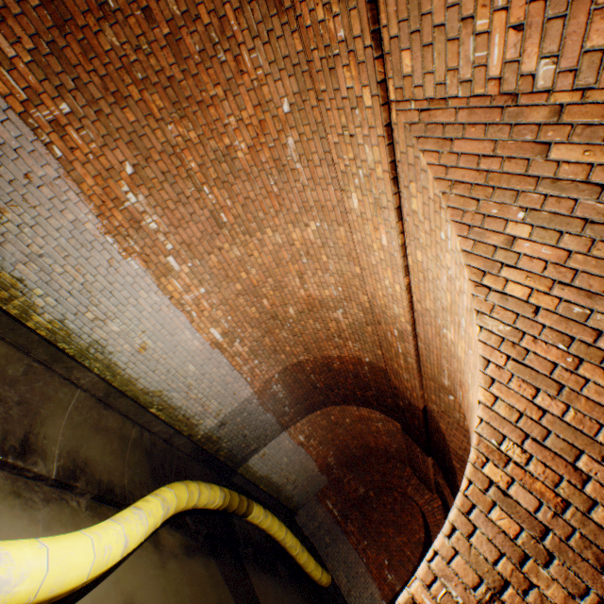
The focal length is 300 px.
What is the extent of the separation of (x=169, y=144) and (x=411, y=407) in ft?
20.7

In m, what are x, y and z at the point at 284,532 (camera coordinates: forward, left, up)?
(8.37, 0.48, -6.39)

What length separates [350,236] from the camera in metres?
4.21

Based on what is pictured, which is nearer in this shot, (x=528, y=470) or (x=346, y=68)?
(x=528, y=470)

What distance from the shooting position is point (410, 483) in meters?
10.5

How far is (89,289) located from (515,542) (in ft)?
16.9

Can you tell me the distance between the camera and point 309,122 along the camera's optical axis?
334cm

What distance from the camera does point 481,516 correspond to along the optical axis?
1856mm

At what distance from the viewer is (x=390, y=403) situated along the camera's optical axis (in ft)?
25.1

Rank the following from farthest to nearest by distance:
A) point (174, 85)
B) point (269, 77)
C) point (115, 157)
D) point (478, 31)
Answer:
point (115, 157)
point (174, 85)
point (269, 77)
point (478, 31)

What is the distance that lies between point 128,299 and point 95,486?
2.57 m

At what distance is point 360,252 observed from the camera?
13.5 feet

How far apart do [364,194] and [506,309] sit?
1851 millimetres

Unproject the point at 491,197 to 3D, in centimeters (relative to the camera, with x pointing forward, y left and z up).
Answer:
(208, -131, 72)

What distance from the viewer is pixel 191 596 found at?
4.44m

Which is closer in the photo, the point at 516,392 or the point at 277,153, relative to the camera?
the point at 516,392

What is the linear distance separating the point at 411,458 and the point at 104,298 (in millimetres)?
9237

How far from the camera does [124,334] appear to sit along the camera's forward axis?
4785mm

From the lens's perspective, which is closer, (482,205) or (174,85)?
(482,205)

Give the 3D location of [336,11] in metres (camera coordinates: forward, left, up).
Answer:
(2.23, -0.25, 2.15)

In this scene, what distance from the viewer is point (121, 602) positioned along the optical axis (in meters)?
3.40

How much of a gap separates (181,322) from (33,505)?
2.82 meters

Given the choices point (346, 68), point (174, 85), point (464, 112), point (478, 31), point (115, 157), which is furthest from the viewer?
point (115, 157)
